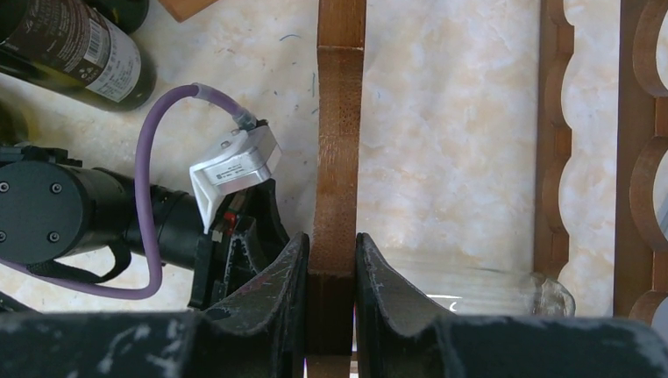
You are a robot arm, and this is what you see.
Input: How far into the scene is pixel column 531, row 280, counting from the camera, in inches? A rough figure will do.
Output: 15 in.
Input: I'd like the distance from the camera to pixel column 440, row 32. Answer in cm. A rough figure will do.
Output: 38 cm.
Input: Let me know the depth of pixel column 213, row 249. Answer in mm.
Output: 265 mm.
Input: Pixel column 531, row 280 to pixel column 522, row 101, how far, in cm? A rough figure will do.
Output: 18 cm.
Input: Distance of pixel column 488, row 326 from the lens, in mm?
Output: 34 mm.
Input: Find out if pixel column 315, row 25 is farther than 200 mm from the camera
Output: Yes.
